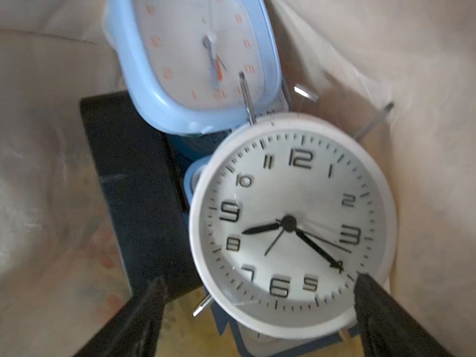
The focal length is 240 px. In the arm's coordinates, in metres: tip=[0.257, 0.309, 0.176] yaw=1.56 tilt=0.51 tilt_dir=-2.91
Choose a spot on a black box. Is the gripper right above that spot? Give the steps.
Black box: at (136, 185)
Where the gripper would land: (263, 262)
Gap right in the image ≈ -0.088 m
Gap up in the image ≈ 0.035 m
Image right, in the arm's axes = (cos(yaw), sin(yaw)) = (cos(1.56), sin(1.56)) = (0.011, 1.000)
Image up, in the arm's axes = (-sin(yaw), cos(yaw)) = (-1.000, 0.011)
Move = gap right × image right + gap up × image up = -0.088 × (0.011, 1.000) + 0.035 × (-1.000, 0.011) = (-0.036, -0.088) m
Target = tip + move = (0.257, 0.309) + (-0.036, -0.088) = (0.221, 0.221) m
Distance to move = √((-0.036)² + (-0.088)²) = 0.095 m
Lined up (within 0.02 m)? 0.095 ≥ 0.02, so no
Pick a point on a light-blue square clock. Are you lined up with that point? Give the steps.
Light-blue square clock: at (195, 41)
Where the gripper would land: (263, 262)
Gap right in the image ≈ -0.037 m
Gap up in the image ≈ 0.112 m
Image right, in the arm's axes = (cos(yaw), sin(yaw)) = (cos(1.56), sin(1.56)) = (0.011, 1.000)
Image up, in the arm's axes = (-sin(yaw), cos(yaw)) = (-1.000, 0.011)
Move = gap right × image right + gap up × image up = -0.037 × (0.011, 1.000) + 0.112 × (-1.000, 0.011) = (-0.112, -0.036) m
Target = tip + move = (0.257, 0.309) + (-0.112, -0.036) = (0.145, 0.273) m
Distance to move = √((-0.112)² + (-0.036)²) = 0.118 m
Lined up (within 0.02 m)? 0.118 ≥ 0.02, so no
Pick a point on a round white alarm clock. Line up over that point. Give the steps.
Round white alarm clock: at (292, 225)
Where the gripper would land: (263, 262)
Gap right in the image ≈ 0.015 m
Gap up in the image ≈ 0.019 m
Image right, in the arm's axes = (cos(yaw), sin(yaw)) = (cos(1.56), sin(1.56)) = (0.011, 1.000)
Image up, in the arm's axes = (-sin(yaw), cos(yaw)) = (-1.000, 0.011)
Move = gap right × image right + gap up × image up = 0.015 × (0.011, 1.000) + 0.019 × (-1.000, 0.011) = (-0.019, 0.015) m
Target = tip + move = (0.257, 0.309) + (-0.019, 0.015) = (0.238, 0.324) m
Distance to move = √((-0.019)² + 0.015²) = 0.024 m
Already lined up (within 0.02 m)? 0.024 ≥ 0.02, so no
